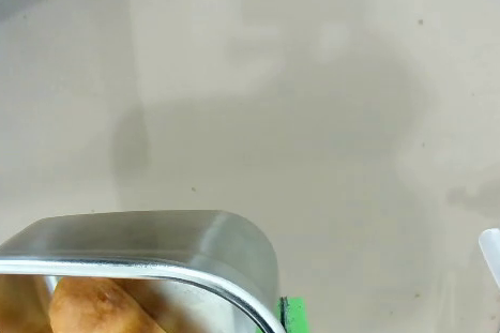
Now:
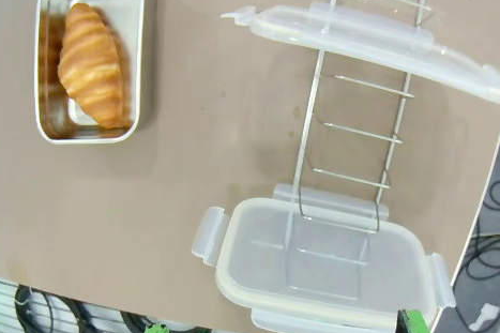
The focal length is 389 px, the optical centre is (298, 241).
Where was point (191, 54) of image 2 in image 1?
[356, 253]
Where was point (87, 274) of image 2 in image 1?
out of view
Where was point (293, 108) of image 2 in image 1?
[492, 293]
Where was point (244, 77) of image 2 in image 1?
[433, 271]
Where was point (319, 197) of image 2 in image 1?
out of view
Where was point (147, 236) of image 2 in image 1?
out of view
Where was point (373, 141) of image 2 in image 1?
out of view
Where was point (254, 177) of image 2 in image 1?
out of view
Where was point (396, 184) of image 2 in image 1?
out of view
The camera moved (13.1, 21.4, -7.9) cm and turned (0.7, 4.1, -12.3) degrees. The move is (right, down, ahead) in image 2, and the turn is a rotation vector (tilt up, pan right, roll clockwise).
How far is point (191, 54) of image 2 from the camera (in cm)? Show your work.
Match in image 1: (356, 253)
Lens distortion: too large to triangulate
Depth ≈ 36.3 cm
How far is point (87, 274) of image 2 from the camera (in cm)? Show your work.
Match in image 1: out of view, so can't triangulate
Depth ≈ 46.7 cm
